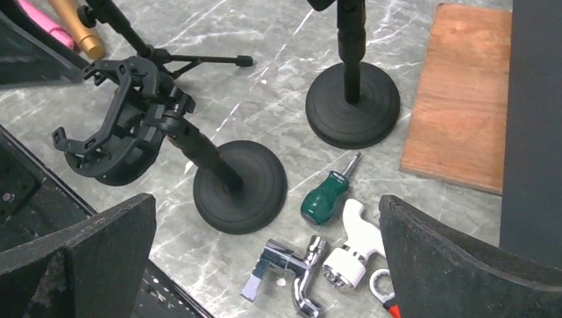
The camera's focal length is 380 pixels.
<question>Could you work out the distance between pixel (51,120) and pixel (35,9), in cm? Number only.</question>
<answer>18.4</answer>
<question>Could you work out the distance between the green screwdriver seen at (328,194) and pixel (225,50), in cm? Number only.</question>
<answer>25.0</answer>
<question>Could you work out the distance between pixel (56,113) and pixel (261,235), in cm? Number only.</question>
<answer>34.6</answer>
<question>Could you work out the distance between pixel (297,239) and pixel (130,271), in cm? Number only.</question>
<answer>30.3</answer>
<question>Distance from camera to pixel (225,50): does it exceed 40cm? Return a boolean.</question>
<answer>True</answer>
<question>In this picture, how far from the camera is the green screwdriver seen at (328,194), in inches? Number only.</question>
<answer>15.6</answer>
